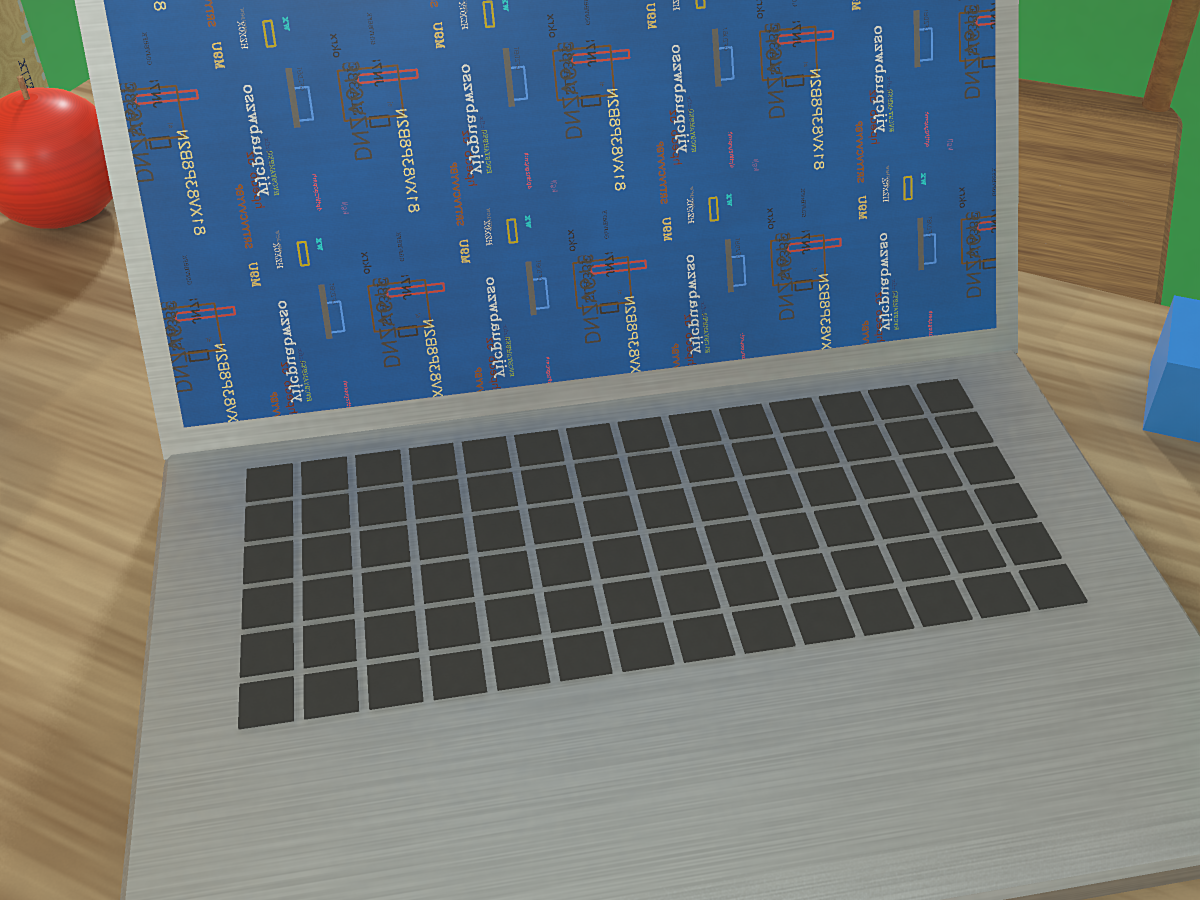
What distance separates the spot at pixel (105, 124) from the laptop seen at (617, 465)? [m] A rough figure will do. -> That's roughly 0.21 m.
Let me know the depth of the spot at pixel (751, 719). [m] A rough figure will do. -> It's 0.38 m away.
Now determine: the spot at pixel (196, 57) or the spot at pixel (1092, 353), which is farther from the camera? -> That would be the spot at pixel (1092, 353).
